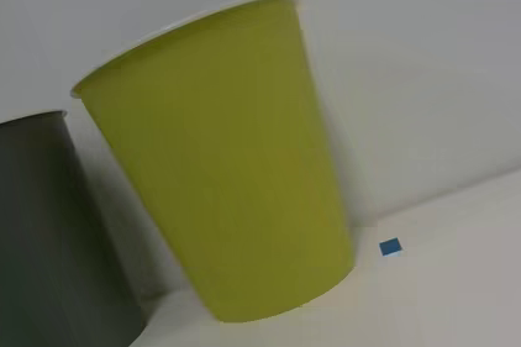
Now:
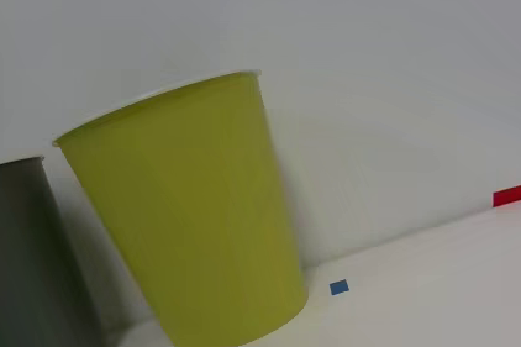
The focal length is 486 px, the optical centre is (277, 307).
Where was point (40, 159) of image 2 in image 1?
[61, 115]
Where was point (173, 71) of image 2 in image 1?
[201, 9]
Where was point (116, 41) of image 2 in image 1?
out of view
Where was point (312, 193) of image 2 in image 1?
[358, 143]
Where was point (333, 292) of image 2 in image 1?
[384, 252]
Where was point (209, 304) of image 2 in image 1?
[247, 267]
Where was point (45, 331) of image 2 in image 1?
[74, 300]
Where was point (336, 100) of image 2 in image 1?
[384, 34]
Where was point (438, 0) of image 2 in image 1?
out of view
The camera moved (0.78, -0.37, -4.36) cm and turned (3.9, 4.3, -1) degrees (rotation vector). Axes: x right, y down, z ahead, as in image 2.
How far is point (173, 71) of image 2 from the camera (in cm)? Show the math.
In image 1: (201, 9)
Lens distortion: small
Without the rotation = (201, 9) rotated by (-3.9, -4.3, 1) degrees = (172, 47)
Parallax in y = 47 - 71 = -24 px
Pixels from centre = 47 - 307 = -260 px
Depth = (focal length · move down - pixels from centre · move ahead) / parallax = (486 · (-0.37) - (-260) · (-4.36)) / (-24) = (-179.82 - 1133.6) / (-24) = -1313.42 / (-24) = 54.7 cm
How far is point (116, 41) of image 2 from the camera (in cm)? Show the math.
In image 1: out of view, so can't triangulate
Depth by eye ≈ 52.1 cm
